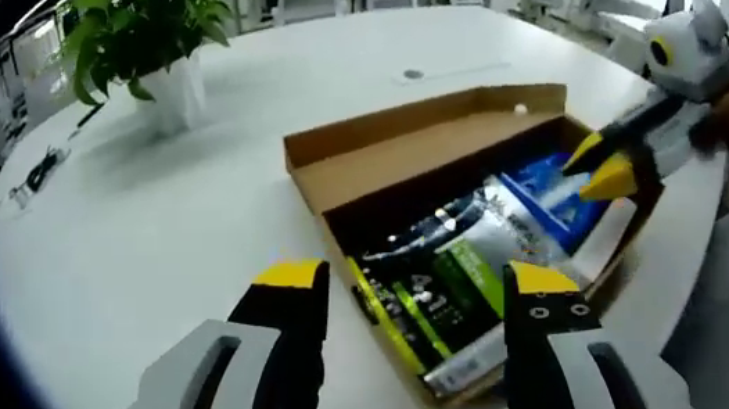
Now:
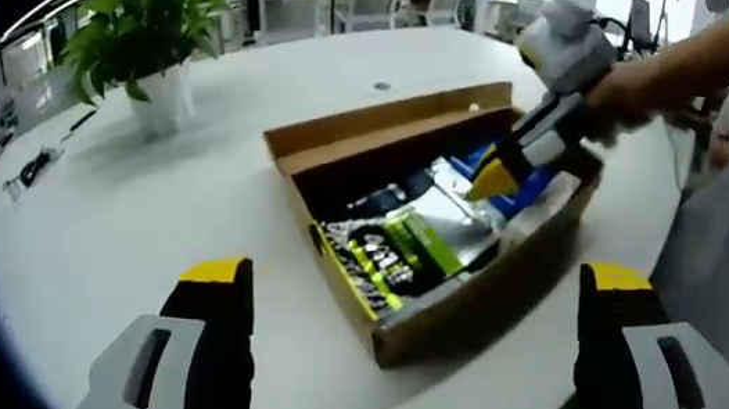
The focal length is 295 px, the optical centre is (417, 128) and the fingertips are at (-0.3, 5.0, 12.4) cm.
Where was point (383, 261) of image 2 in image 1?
[431, 305]
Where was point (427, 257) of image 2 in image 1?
[480, 298]
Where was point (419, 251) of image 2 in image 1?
[471, 292]
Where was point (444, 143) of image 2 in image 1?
[496, 157]
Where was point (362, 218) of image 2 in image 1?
[407, 254]
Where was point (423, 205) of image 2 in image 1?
[475, 236]
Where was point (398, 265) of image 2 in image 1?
[448, 309]
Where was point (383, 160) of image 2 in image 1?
[429, 184]
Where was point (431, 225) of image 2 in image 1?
[484, 260]
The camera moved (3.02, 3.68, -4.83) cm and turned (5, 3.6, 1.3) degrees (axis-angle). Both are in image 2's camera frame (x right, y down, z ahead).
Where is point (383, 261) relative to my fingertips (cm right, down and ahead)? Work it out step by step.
In image 1: (431, 305)
Lens distortion: too large to triangulate
Depth ≈ 22.7 cm
Right of the camera ≈ -2.8 cm
Down from the camera ≈ 11.0 cm
From the fingertips = (right, down, depth) - fingertips = (-2.8, 11.0, 22.7) - (-0.3, 5.0, 12.4) = (-2.5, 6.0, 10.3) cm
If I closed now, would that point be between the fingertips? no
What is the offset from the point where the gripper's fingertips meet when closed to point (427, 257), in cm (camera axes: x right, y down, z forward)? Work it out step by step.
In image 1: (480, 298)
Lens distortion: too large to triangulate
Depth ≈ 23.3 cm
Right of the camera ≈ 0.9 cm
Down from the camera ≈ 10.9 cm
From the fingertips = (right, down, depth) - fingertips = (0.9, 10.9, 23.3) - (-0.3, 5.0, 12.4) = (1.2, 5.9, 10.9) cm
If I closed now, would that point be between the fingertips? no
